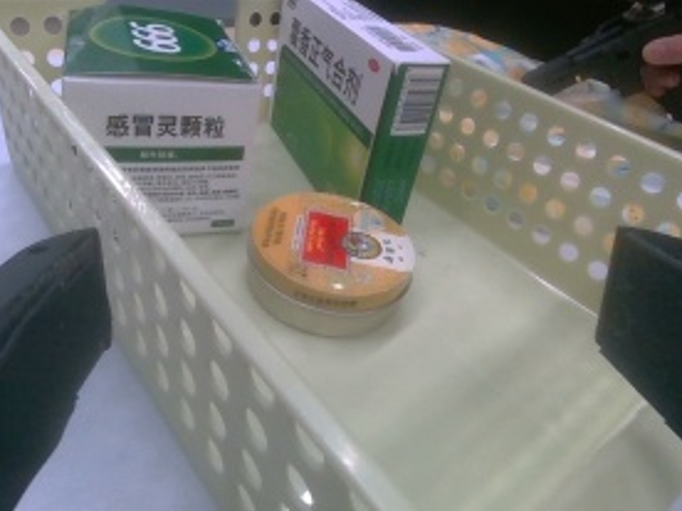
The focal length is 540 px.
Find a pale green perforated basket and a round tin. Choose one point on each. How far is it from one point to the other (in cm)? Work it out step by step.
Pale green perforated basket: at (460, 411), depth ≈ 19.3 cm
Round tin: at (329, 250), depth ≈ 21.7 cm
Offset in the image plane ≈ 7.3 cm
Depth offset = 21.7 - 19.3 = 2.4 cm
Straight-line distance = √(offset in the image plane² + depth offset²) = √(7.3² + 2.4²) = 7.7 cm
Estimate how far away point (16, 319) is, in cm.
6.4
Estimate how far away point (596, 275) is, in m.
0.243
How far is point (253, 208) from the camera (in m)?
0.279
